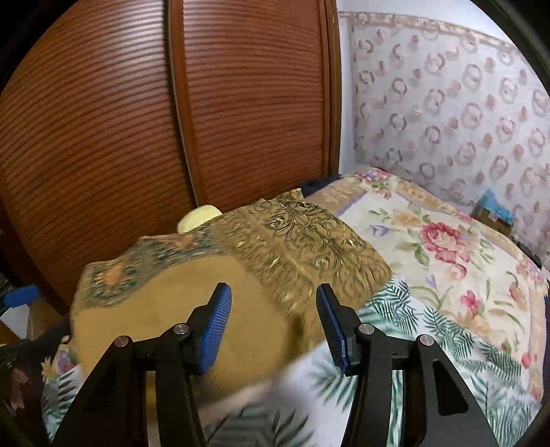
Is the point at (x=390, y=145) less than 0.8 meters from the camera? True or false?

False.

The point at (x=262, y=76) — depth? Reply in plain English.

Along the camera's viewing axis, the point at (x=262, y=76) is 0.640 meters out.

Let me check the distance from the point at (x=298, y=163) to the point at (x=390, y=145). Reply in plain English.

Measured in 3D, the distance from the point at (x=298, y=163) to the point at (x=390, y=145) is 1.126 meters.

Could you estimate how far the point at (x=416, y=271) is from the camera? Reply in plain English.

Looking through the camera, the point at (x=416, y=271) is about 0.552 meters away.

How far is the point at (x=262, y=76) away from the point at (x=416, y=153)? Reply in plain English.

The vector from the point at (x=262, y=76) to the point at (x=416, y=153) has a length of 1.403 meters.

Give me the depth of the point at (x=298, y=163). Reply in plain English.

Measured from the camera, the point at (x=298, y=163) is 0.966 meters away.

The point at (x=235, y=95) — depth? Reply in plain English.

From the lens, the point at (x=235, y=95) is about 0.620 meters away.

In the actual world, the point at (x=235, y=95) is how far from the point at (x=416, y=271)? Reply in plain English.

As the crow flies, the point at (x=235, y=95) to the point at (x=416, y=271) is 0.831 meters.

